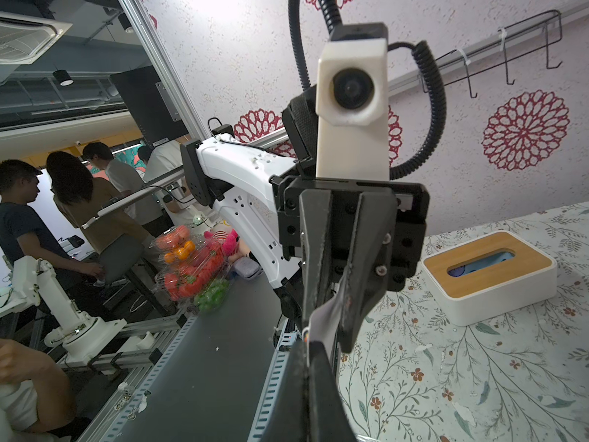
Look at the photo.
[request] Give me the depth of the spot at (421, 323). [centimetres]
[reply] The spot at (421, 323) sits about 45.6 cm away.
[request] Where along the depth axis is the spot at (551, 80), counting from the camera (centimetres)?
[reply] Close to 49.7 cm.
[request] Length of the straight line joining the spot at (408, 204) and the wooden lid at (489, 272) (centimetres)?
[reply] My estimate is 39.5 cm.
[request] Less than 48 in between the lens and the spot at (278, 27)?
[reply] Yes
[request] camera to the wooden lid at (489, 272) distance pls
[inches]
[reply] Maybe 16.2 in.
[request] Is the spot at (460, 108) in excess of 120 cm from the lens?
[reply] No
